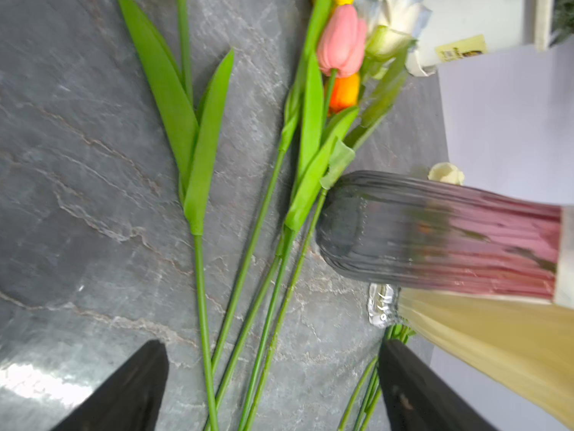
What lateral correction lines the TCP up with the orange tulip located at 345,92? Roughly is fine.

0.06 m to the right or so.

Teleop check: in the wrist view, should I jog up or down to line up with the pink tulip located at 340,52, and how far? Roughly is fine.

Target offset 0.10 m up.

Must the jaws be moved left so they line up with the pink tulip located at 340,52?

no

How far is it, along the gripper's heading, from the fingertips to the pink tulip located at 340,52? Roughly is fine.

0.16 m more.

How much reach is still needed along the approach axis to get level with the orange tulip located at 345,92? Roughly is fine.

Looks like 0.17 m.

